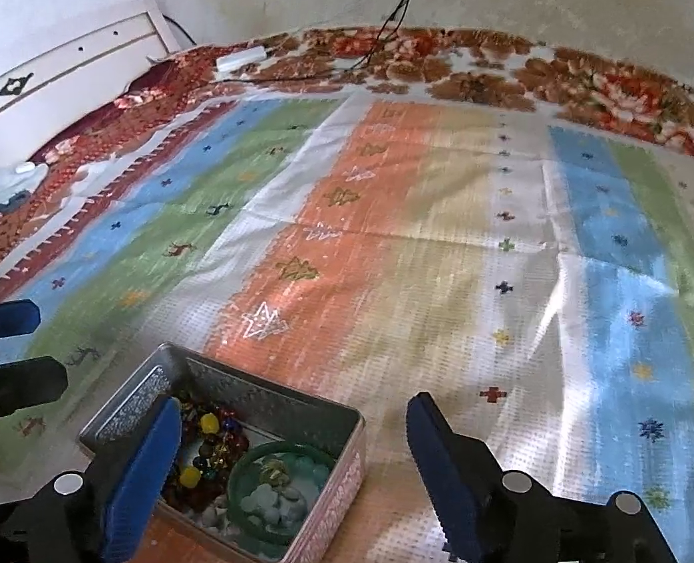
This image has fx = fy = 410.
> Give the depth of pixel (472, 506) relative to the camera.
Somewhere near 2.7in.
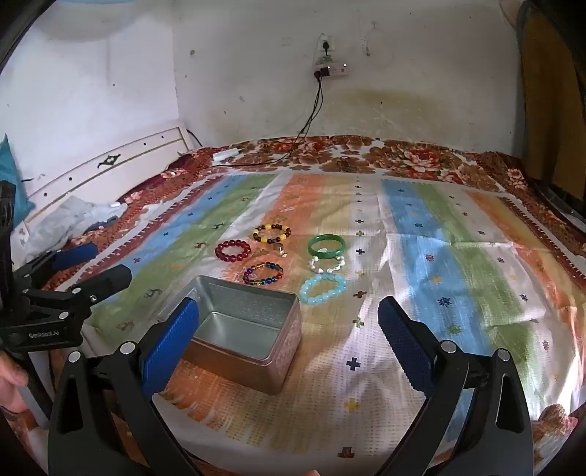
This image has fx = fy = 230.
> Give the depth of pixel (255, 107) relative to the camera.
Somewhere near 42.8in.
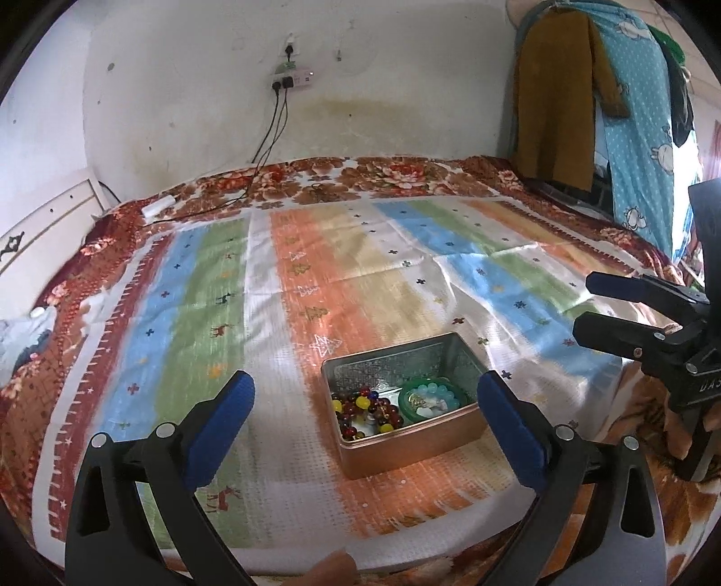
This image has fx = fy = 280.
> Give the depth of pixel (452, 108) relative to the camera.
Somewhere near 42.4in.
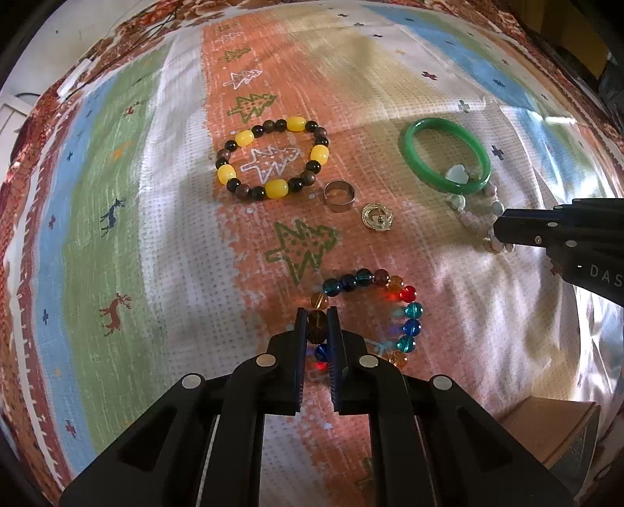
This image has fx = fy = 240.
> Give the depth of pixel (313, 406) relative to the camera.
Somewhere near 4.2in.
